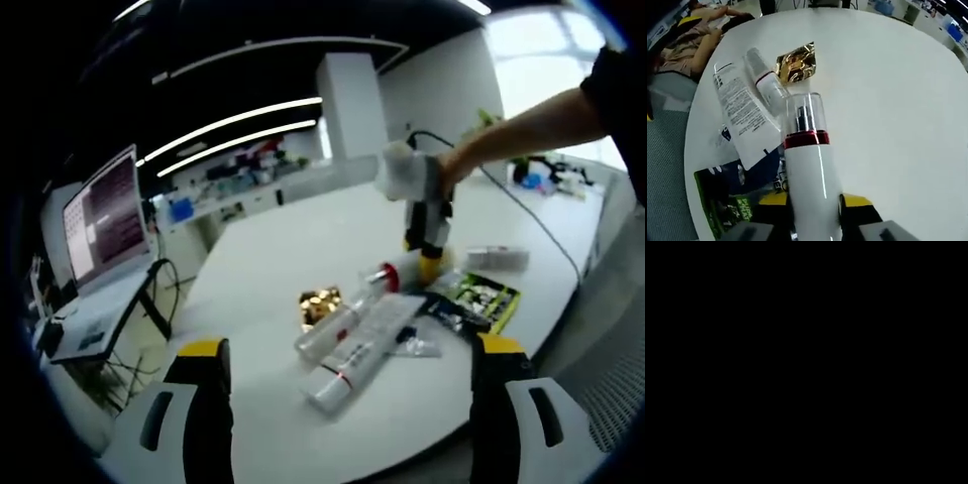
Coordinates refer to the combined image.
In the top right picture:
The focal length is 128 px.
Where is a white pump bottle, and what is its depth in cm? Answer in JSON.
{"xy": [809, 174], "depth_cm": 8.8}
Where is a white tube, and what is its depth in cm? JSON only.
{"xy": [739, 110], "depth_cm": 12.1}
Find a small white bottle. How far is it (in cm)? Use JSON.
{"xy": [763, 77], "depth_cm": 12.3}
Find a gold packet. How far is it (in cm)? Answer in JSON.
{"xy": [796, 60], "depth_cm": 14.2}
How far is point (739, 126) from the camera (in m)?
0.118
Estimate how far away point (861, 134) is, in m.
0.135
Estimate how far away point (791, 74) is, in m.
0.142
